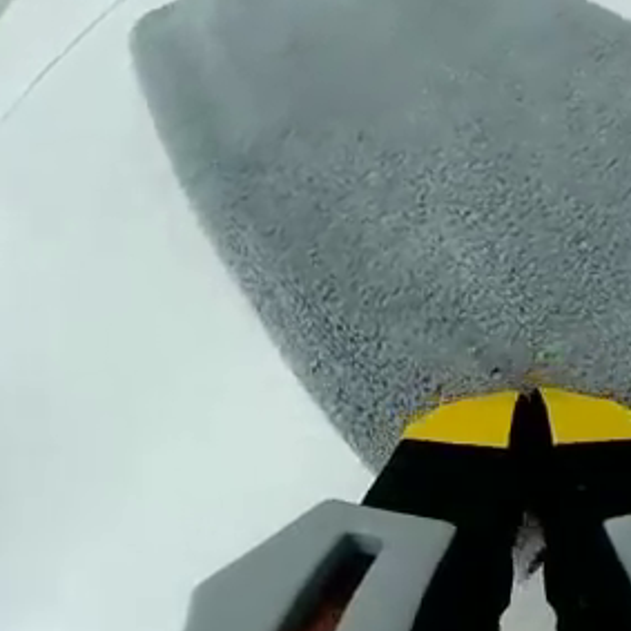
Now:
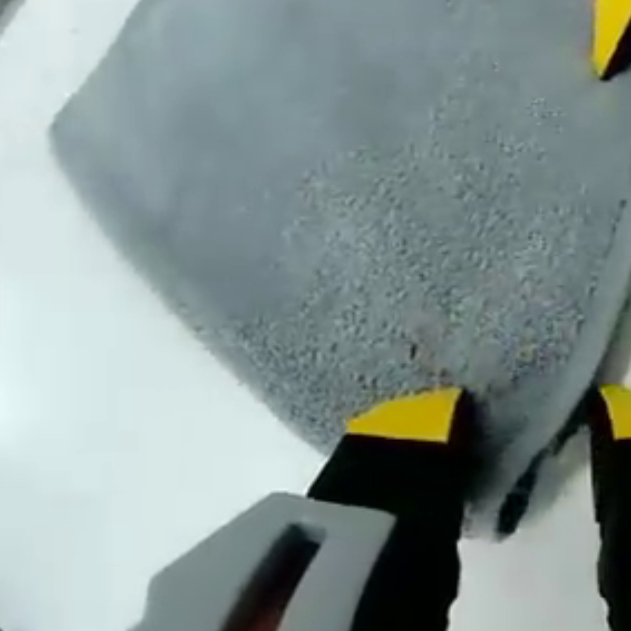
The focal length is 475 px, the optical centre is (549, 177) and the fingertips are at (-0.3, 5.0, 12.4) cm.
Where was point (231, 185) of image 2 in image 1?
[332, 154]
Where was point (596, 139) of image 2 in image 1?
out of view
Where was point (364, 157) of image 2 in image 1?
[489, 174]
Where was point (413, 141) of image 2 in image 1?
[541, 174]
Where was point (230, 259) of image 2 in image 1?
[313, 225]
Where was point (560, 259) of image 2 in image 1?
out of view
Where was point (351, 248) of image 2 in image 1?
[453, 260]
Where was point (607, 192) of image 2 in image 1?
out of view
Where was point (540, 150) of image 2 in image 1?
out of view
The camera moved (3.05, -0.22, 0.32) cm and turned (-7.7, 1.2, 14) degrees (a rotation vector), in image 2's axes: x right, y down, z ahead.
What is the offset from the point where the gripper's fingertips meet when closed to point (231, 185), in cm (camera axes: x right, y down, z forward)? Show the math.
Match in image 1: (332, 154)
Lens distortion: too large to triangulate
Depth ≈ 15.0 cm
Right of the camera ≈ -12.0 cm
Down from the camera ≈ 0.3 cm
From the fingertips = (right, down, depth) - fingertips = (-12.0, 0.3, 15.0) - (-0.3, 5.0, 12.4) = (-11.7, -4.7, 2.6) cm
Between the fingers? no
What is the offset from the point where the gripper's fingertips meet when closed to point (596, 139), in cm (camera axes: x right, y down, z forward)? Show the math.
Match in image 1: out of view, so can't triangulate
Depth ≈ 14.8 cm
Right of the camera = (x - centre x) × depth / focal length = (596 - 549) × 14.8 / 475 = 1.5 cm
Down from the camera = (y - centre y) × depth / focal length = (139 - 177) × 14.8 / 475 = -1.2 cm
From the fingertips = (right, down, depth) - fingertips = (1.5, -1.2, 14.8) - (-0.3, 5.0, 12.4) = (1.8, -6.2, 2.4) cm
Between the fingers? no
